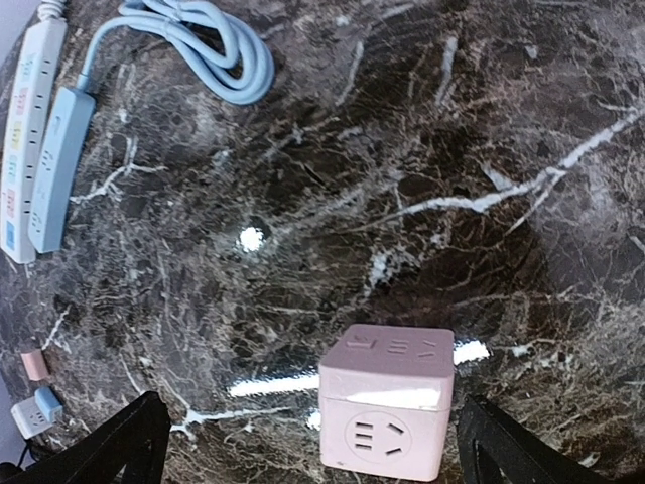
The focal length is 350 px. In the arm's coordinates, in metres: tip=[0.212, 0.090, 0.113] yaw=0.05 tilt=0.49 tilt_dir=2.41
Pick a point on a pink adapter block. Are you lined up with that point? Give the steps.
Pink adapter block: at (386, 375)
Going straight down, the gripper lands at: (370, 332)
Offset right in the picture ≈ 0.014 m
Offset up in the picture ≈ -0.007 m
Picture right, in the arm's axes = (cos(yaw), sin(yaw)) = (cos(0.05), sin(0.05)) = (0.999, 0.050)
Picture up, in the arm's axes = (-sin(yaw), cos(yaw)) = (-0.050, 0.999)
Move = offset right × picture right + offset up × picture up = 0.014 × (0.999, 0.050) + (-0.007) × (-0.050, 0.999) = (0.014, -0.006) m
Target = tip + move = (0.212, 0.090) + (0.014, -0.006) = (0.226, 0.084) m
Distance to move = √(0.014² + (-0.006)²) = 0.015 m
Lined up (within 0.02 m)? 0.015 < 0.02, so yes
